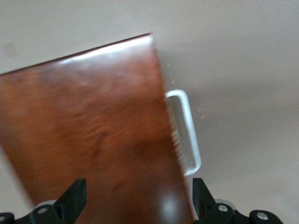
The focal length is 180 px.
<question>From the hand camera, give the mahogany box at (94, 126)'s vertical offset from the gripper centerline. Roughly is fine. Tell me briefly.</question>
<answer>That's 4 centimeters up, gripper frame.</answer>
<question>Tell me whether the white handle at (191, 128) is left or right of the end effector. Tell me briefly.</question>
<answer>That's right.</answer>
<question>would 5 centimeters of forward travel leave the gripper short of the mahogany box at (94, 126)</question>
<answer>yes</answer>
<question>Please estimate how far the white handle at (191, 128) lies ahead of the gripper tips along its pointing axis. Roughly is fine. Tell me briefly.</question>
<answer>33 centimeters or so.</answer>
